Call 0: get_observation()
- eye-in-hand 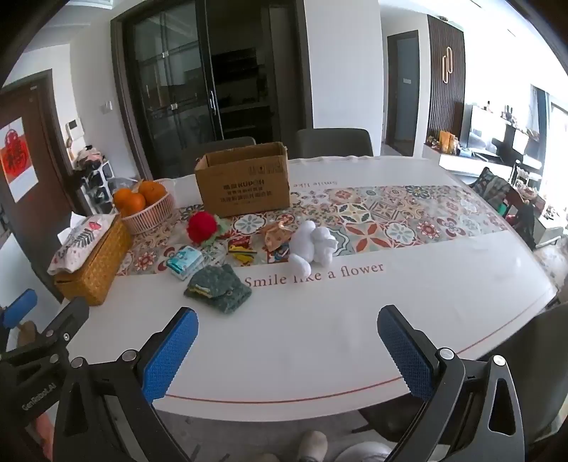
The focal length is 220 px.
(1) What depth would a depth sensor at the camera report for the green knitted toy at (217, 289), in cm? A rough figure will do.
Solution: 36
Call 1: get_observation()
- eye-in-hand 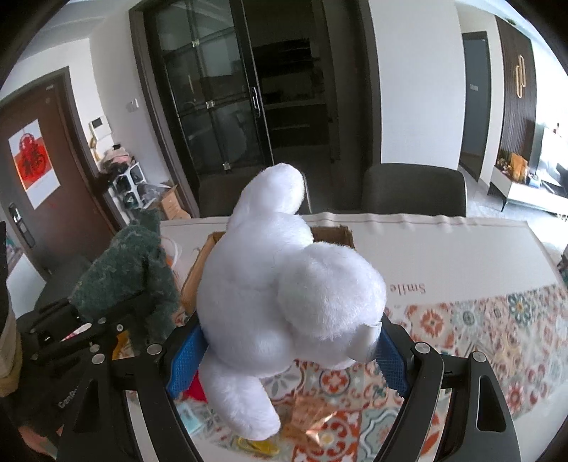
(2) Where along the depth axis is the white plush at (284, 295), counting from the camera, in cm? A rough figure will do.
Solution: 8
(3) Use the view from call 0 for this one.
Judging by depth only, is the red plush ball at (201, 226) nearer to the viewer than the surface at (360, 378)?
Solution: No
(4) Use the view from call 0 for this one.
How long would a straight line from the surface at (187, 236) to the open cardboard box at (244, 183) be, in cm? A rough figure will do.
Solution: 20
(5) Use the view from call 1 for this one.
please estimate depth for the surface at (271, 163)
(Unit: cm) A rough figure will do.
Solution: 149
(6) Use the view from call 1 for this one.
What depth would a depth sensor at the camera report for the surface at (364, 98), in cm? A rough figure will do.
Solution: 114
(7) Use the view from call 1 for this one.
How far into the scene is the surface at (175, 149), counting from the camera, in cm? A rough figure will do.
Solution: 146
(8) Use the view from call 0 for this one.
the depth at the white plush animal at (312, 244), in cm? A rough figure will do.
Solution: 41
